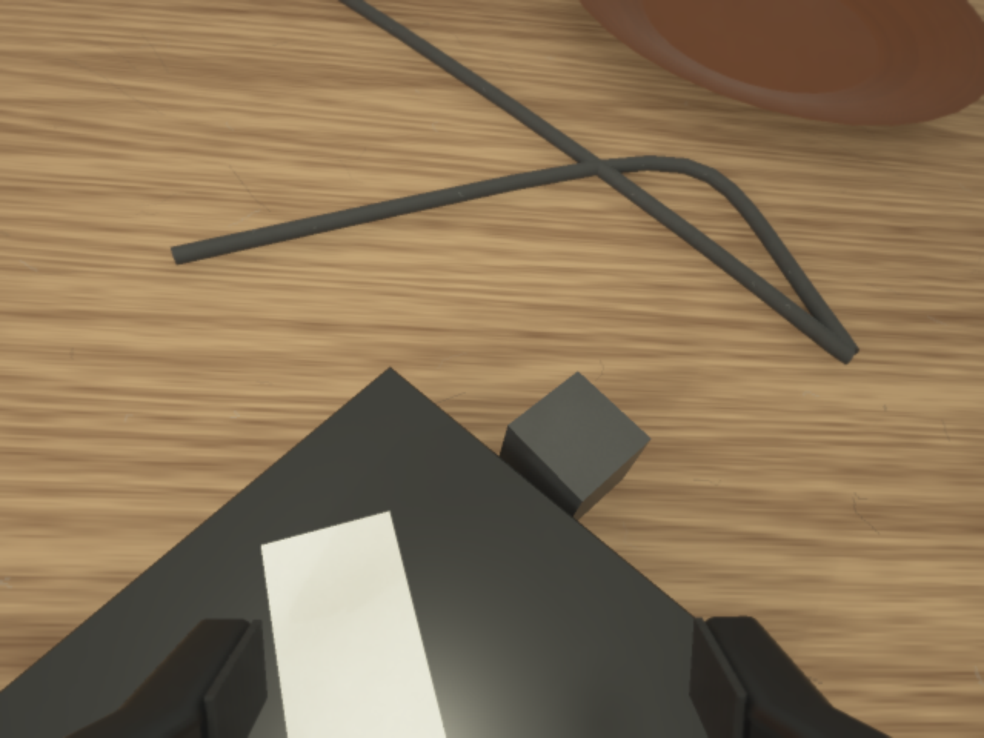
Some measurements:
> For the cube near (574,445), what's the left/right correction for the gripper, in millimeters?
Right by 23 millimeters.
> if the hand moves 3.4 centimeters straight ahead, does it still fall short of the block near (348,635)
No.
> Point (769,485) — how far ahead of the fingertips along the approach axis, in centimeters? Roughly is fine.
9 centimeters.
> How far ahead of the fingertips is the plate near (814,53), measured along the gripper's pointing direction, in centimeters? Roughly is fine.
25 centimeters.
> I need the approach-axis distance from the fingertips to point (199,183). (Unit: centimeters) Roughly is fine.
14 centimeters.
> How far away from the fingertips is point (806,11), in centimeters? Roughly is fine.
37 centimeters.
